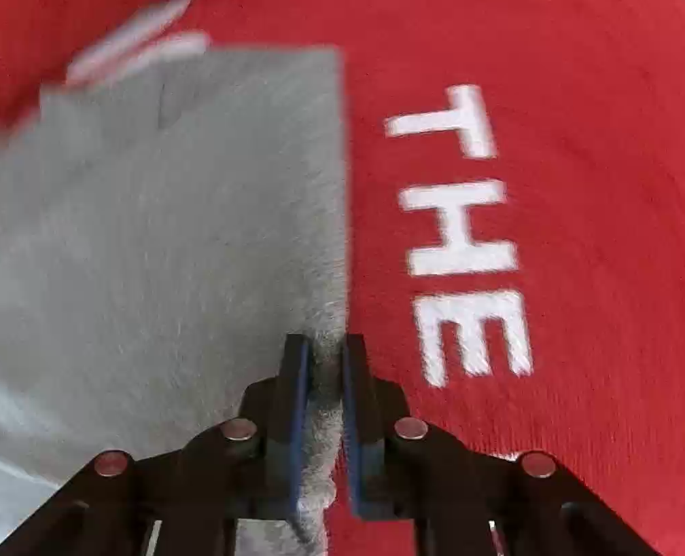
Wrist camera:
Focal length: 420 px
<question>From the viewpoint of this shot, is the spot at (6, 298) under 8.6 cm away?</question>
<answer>No</answer>
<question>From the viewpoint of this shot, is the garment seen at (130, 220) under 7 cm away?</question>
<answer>No</answer>
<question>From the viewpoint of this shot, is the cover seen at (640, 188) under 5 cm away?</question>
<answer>No</answer>
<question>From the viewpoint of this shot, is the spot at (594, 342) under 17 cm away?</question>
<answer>Yes</answer>
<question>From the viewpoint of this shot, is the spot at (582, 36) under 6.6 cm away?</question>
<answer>No</answer>
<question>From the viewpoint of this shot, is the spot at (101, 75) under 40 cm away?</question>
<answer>Yes</answer>
